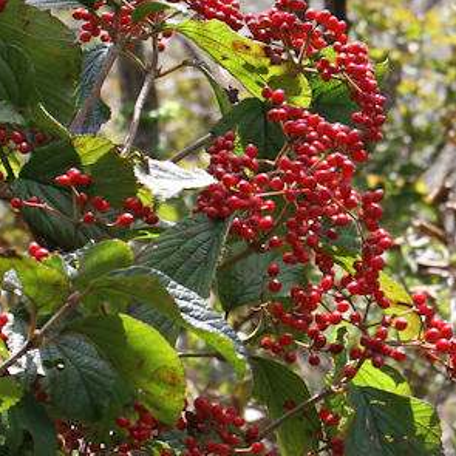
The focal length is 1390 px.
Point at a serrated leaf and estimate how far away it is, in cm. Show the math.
Location: (176, 308)
Opposite edges: (115, 271), (245, 351)
Apparent size = sqrt((245 - 115)^2 + (351 - 271)^2) = 153 px
Actual size: about 7.5 cm
Distance from the camera = focal length * actual size / apparent size = 1390 * 7.5 / 153 = 68.1 cm
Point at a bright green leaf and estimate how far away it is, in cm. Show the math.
Location: (139, 360)
Opposite edges: (96, 317), (183, 407)
Apparent size = sqrt((183 - 96)^2 + (407 - 317)^2) = 125 px
Actual size: about 6.4 cm
Distance from the camera = focal length * actual size / apparent size = 1390 * 6.4 / 125 = 71.2 cm
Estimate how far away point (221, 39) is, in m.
0.85
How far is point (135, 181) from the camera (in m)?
0.80
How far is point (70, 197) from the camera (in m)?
0.81
